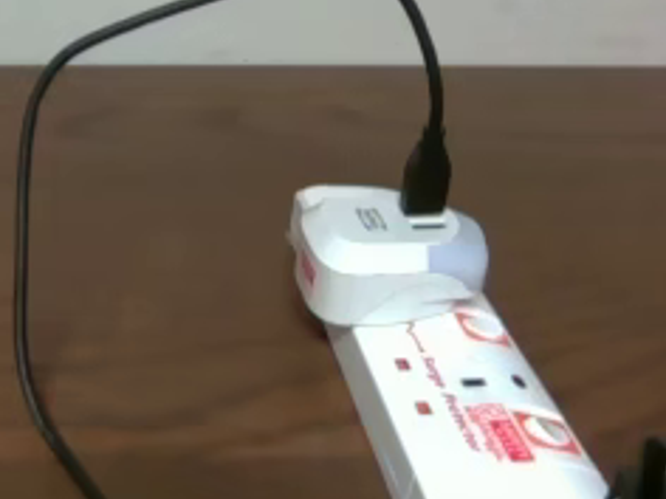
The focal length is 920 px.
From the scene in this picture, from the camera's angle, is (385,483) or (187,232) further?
(187,232)

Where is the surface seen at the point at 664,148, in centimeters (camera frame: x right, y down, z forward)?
(18.9, -6.1, 58.5)

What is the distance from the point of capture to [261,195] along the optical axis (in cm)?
47.5

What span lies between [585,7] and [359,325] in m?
0.396

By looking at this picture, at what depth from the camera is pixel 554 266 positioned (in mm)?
459

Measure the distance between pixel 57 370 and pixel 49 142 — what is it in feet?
0.623

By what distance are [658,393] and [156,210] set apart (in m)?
0.230

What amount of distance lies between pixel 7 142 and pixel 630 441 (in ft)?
1.099

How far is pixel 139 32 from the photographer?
594 mm

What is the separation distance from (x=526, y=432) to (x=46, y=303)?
19.4 centimetres

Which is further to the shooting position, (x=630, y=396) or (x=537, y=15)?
(x=537, y=15)

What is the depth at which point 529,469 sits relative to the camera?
1.007ft

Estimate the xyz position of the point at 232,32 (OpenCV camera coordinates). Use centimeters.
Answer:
(-6.8, -14.6, 61.1)

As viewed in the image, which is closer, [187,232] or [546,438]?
[546,438]

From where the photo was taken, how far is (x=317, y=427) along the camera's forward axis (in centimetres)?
34.2

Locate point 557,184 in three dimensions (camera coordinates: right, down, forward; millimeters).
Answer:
(117, -36, 529)

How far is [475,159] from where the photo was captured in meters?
0.542

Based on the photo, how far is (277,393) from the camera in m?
0.353

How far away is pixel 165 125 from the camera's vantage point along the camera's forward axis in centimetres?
52.6

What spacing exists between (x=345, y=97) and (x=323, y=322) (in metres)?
0.237

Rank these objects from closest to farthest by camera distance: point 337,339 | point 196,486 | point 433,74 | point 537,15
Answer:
point 196,486 < point 433,74 < point 337,339 < point 537,15

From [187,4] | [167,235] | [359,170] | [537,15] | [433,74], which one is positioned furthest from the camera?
[537,15]

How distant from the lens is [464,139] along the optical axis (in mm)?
562
